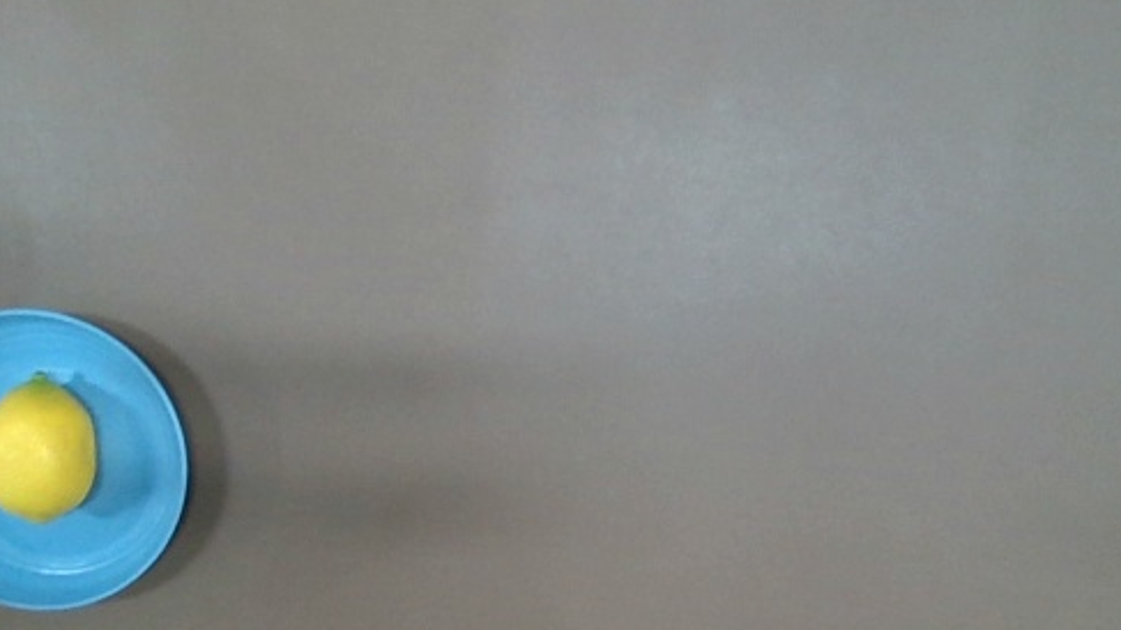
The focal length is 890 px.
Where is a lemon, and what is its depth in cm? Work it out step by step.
Pixel: (37, 444)
Endpoints: (3, 398), (72, 507)
Size in the image = √((72 − 3)² + (507 − 398)²) = 129 px
True size ≈ 7.8 cm
Distance = focal length × true size / size in the image = 890 × 7.8 / 129 = 53.8 cm
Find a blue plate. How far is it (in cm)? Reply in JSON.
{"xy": [79, 559], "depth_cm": 59.1}
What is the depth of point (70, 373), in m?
0.579
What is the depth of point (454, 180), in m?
0.572
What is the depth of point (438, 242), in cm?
57.7
